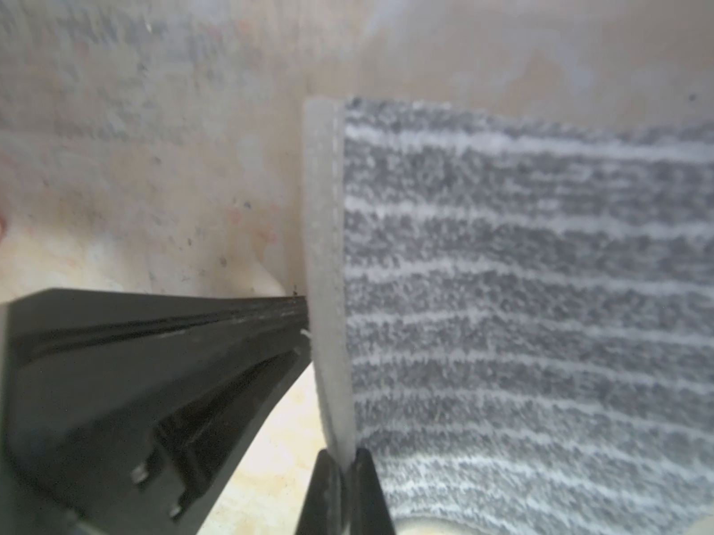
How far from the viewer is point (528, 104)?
8.2 cm

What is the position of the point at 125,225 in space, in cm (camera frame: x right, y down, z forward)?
(-10.3, -1.7, 13.3)

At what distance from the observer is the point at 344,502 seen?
7.6 cm

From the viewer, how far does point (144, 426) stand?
0.066 metres

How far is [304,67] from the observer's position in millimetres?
94

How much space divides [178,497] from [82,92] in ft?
0.453

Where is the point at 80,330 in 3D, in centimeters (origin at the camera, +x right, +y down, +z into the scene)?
(-6.5, 1.4, 7.0)

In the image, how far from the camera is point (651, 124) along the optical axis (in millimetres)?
77

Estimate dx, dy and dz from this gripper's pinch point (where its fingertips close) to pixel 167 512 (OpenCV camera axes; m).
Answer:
(-0.051, 0.008, -0.016)

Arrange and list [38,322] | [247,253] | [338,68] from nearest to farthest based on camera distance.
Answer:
[38,322] < [338,68] < [247,253]

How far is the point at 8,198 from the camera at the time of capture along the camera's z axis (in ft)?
0.469

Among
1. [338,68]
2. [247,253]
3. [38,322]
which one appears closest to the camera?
[38,322]

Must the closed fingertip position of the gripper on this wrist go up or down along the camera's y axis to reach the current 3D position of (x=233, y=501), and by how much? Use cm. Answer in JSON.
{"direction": "down", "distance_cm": 8.9}

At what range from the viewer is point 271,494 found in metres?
0.179

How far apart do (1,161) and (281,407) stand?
0.549 ft

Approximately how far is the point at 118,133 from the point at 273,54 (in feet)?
0.236

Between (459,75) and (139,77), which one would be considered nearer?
(459,75)

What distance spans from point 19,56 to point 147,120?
0.057 m

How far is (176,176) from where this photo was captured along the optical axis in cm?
11.9

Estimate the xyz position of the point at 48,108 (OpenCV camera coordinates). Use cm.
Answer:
(-12.4, -6.0, 12.1)

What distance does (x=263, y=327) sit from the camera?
0.092 meters

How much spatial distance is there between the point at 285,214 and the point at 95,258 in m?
0.106

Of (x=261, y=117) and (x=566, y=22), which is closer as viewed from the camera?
(x=566, y=22)

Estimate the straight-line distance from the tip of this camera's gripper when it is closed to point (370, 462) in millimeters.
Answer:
13

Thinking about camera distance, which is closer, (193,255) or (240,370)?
(240,370)

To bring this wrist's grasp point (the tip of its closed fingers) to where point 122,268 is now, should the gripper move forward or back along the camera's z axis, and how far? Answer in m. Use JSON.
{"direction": "forward", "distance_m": 0.049}

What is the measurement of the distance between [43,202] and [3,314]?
0.100m
